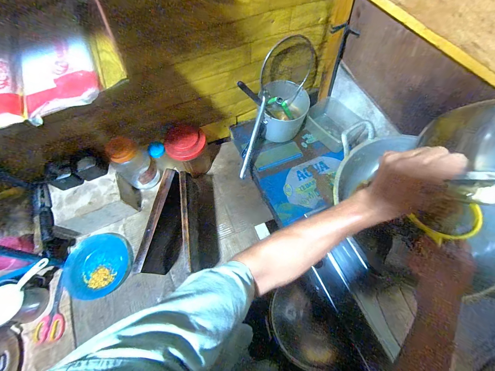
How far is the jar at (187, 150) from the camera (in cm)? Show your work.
Opposite edges: (192, 125), (192, 175)
Actual size across the line of sight: about 18.7 cm
Size in the image = 175 - 125 = 50 px
Focal length: about 230 px
Distance = focal length * actual size / size in the image = 230 * 18.7 / 50 = 86.0 cm
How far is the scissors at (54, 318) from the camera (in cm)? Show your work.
Opposite edges: (62, 278), (33, 339)
Actual size across the line of sight: about 21.0 cm
Size in the image = sqrt((62 - 33)^2 + (339 - 278)^2) = 68 px
Distance = focal length * actual size / size in the image = 230 * 21.0 / 68 = 71.0 cm
